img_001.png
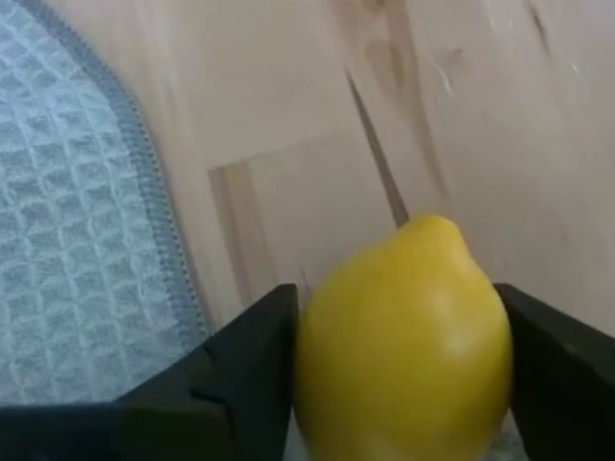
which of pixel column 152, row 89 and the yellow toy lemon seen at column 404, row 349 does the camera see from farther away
pixel column 152, row 89

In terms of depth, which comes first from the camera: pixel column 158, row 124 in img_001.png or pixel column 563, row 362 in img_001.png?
pixel column 563, row 362 in img_001.png

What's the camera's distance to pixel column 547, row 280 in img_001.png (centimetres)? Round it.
11 centimetres

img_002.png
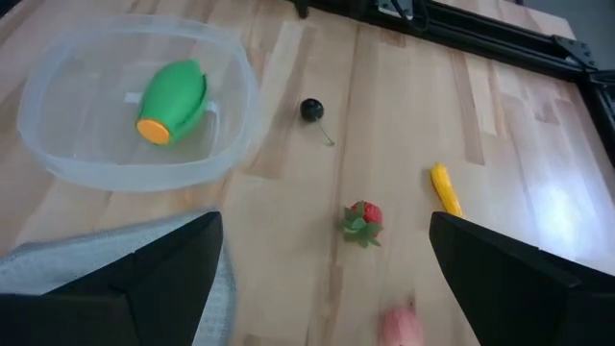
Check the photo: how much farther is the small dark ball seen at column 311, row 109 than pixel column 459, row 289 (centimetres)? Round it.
23 centimetres

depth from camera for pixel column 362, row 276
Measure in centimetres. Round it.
26 centimetres

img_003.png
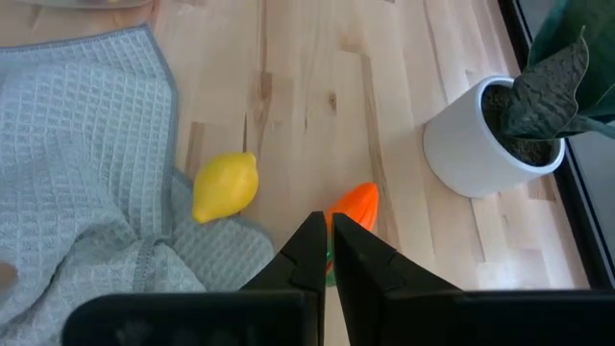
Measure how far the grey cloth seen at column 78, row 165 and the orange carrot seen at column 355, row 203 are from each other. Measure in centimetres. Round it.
18 centimetres

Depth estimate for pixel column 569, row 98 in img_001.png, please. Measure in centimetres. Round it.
12 centimetres

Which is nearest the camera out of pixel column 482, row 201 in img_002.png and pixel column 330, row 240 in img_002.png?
pixel column 330, row 240 in img_002.png

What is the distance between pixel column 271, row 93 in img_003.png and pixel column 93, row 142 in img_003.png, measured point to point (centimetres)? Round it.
15 centimetres

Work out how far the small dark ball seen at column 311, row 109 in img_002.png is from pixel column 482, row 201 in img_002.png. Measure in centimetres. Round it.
20 centimetres

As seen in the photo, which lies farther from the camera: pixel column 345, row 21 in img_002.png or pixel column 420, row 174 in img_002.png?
pixel column 345, row 21 in img_002.png

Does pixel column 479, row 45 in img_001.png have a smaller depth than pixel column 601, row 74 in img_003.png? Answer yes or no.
yes

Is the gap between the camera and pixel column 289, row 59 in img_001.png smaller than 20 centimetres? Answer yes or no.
yes

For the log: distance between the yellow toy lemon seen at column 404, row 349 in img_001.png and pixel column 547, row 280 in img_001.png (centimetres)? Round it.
6 centimetres

